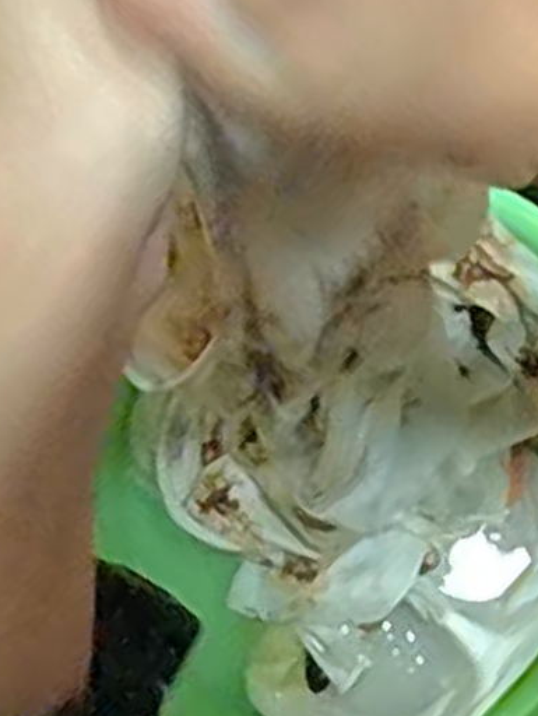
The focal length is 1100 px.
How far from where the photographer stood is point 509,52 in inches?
8.16

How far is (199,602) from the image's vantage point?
67.2 cm

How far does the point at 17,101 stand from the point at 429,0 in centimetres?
7.8

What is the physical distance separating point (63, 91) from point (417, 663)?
1.777 ft

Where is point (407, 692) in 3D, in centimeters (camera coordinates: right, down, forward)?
(8.2, 19.4, 67.2)

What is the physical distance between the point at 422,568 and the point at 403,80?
512mm

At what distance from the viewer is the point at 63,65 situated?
20.0 centimetres

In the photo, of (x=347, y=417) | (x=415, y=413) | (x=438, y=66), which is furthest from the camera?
(x=415, y=413)

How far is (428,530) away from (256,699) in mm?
136

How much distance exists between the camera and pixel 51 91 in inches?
7.85

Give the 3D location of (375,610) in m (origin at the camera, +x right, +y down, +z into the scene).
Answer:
(0.063, 0.147, 0.672)

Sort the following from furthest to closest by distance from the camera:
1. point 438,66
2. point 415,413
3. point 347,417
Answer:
point 415,413 > point 347,417 > point 438,66

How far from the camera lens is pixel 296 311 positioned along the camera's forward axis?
33.2cm

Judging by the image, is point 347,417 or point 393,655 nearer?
point 347,417

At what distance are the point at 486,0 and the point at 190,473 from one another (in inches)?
19.03

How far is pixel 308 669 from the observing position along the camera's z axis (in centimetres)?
67.3

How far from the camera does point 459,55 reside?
202 millimetres

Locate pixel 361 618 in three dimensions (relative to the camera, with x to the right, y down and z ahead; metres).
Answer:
(0.055, 0.151, 0.669)

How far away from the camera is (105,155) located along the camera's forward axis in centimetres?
20.0

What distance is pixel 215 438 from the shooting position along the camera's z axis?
2.181 ft

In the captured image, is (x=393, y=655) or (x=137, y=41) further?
(x=393, y=655)

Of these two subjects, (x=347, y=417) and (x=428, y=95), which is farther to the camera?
(x=347, y=417)
